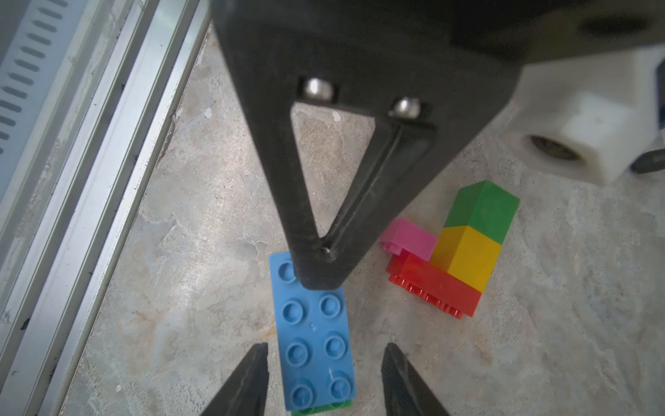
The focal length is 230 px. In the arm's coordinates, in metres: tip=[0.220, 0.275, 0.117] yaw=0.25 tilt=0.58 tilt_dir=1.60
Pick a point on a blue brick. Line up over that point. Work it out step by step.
Blue brick: at (313, 331)
Where the gripper would land: (325, 352)
Error right in the image: about -0.004 m
Error up in the image: about 0.007 m
Image right, in the arm's axes = (cos(yaw), sin(yaw)) = (cos(0.25), sin(0.25)) = (0.969, 0.247)
Image up, in the arm's axes = (-sin(yaw), cos(yaw)) = (-0.247, 0.969)
Move = error right * image right + error up * image up = -0.004 * (0.969, 0.247) + 0.007 * (-0.247, 0.969) = (-0.006, 0.006) m
New position = tip + move = (0.220, 0.275) + (-0.006, 0.006) = (0.214, 0.281) m
Distance to move = sqrt((-0.006)^2 + 0.006^2) = 0.008 m
Lined up before the move (within 0.02 m)? 0.008 < 0.02, so yes
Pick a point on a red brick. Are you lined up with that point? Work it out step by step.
Red brick: at (431, 287)
Where the gripper would land: (325, 352)
Error right in the image: about 0.093 m
Error up in the image: about 0.011 m
Image right, in the arm's axes = (cos(yaw), sin(yaw)) = (cos(0.25), sin(0.25)) = (0.969, 0.247)
Image up, in the arm's axes = (-sin(yaw), cos(yaw)) = (-0.247, 0.969)
Move = error right * image right + error up * image up = 0.093 * (0.969, 0.247) + 0.011 * (-0.247, 0.969) = (0.087, 0.034) m
New position = tip + move = (0.220, 0.275) + (0.087, 0.034) = (0.307, 0.309) m
Distance to move = sqrt(0.087^2 + 0.034^2) = 0.093 m
Lined up (within 0.02 m)? 0.093 >= 0.02, so no
